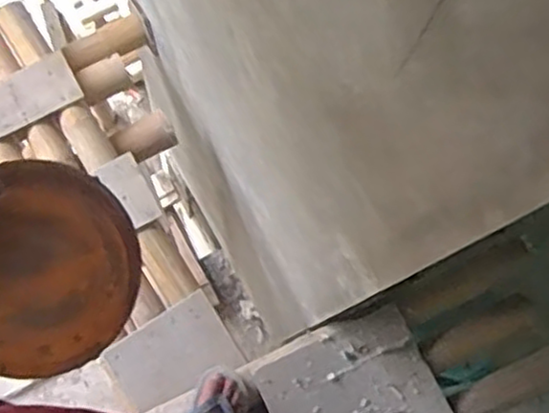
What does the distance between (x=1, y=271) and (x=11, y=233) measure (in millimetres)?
29

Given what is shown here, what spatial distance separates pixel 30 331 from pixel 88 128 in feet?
3.937

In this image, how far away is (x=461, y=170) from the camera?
57.2 centimetres

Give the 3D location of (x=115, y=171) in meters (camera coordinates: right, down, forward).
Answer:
(-0.356, -0.079, 1.624)

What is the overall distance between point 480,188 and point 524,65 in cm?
14.0

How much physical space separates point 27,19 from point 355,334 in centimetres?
106.4

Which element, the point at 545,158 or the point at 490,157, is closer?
the point at 545,158

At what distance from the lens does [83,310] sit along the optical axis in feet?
1.707

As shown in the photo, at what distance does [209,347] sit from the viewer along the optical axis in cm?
156.5

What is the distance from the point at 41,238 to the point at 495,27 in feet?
1.086

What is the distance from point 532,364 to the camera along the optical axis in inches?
61.14

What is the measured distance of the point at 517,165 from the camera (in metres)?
0.486

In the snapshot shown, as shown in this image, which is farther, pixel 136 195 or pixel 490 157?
pixel 136 195

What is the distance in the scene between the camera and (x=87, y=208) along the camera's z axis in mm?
520

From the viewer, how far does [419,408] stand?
1.506m

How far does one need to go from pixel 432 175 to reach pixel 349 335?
3.091ft

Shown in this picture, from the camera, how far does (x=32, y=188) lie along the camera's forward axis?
20.00 inches

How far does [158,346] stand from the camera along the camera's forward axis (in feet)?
5.115

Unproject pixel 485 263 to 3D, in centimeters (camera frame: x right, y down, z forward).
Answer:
(47.5, 13.0, 169.7)

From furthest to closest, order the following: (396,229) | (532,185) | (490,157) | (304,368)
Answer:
1. (304,368)
2. (396,229)
3. (490,157)
4. (532,185)

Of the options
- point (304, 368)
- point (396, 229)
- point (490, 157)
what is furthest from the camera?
point (304, 368)

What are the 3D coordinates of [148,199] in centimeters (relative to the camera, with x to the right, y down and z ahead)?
(-27.9, -1.5, 161.2)

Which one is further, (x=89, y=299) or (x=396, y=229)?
(x=396, y=229)
